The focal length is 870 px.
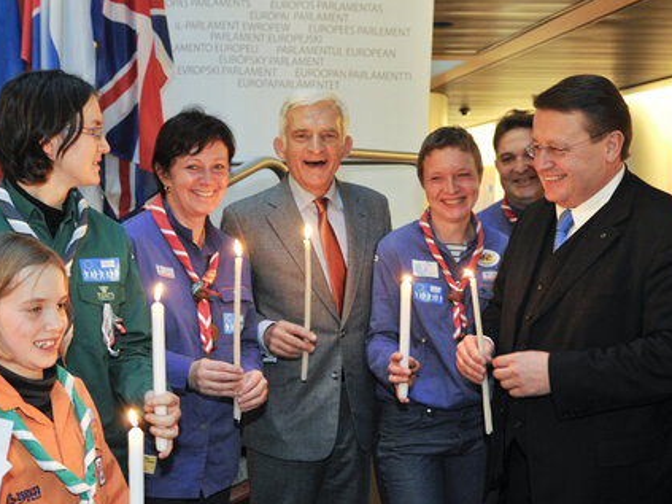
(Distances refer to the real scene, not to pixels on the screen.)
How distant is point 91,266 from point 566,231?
1410 millimetres

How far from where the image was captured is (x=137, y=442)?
4.63 feet

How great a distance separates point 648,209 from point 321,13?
2.84m

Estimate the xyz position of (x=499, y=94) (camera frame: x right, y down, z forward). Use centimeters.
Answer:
(289, -280, 1625)

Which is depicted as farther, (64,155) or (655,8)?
(655,8)

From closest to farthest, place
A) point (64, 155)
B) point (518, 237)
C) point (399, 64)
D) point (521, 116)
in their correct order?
1. point (64, 155)
2. point (518, 237)
3. point (521, 116)
4. point (399, 64)

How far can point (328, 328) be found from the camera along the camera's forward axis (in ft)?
10.5

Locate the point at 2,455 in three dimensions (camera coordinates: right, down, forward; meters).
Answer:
(-0.62, 0.38, 1.53)

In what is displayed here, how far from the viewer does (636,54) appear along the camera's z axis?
1190cm

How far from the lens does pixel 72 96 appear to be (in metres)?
2.28

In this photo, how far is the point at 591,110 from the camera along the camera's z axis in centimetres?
259

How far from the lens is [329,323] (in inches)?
126

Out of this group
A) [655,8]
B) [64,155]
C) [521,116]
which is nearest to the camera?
[64,155]

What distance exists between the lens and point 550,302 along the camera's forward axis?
2599mm

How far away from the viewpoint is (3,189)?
2.25m

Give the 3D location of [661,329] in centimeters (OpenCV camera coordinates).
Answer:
(87, 21, 244)

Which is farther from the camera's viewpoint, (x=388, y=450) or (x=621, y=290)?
(x=388, y=450)

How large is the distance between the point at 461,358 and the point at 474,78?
11.8m

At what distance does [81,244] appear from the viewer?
2.38 meters

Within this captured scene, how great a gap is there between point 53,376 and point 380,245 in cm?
165

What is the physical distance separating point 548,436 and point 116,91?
260cm

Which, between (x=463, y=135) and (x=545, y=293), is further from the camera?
(x=463, y=135)

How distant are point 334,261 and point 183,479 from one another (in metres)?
1.08
